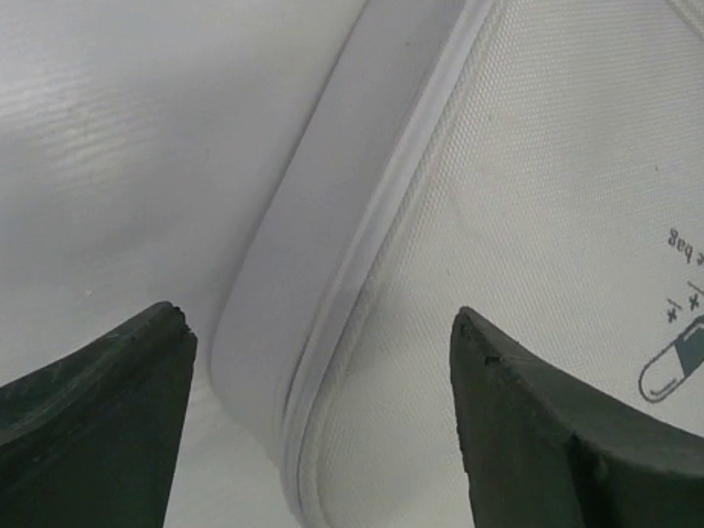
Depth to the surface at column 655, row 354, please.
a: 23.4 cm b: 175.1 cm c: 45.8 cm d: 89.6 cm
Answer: a
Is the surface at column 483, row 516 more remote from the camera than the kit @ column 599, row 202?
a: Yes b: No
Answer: b
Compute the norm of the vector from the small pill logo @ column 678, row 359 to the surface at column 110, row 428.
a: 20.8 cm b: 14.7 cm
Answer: a
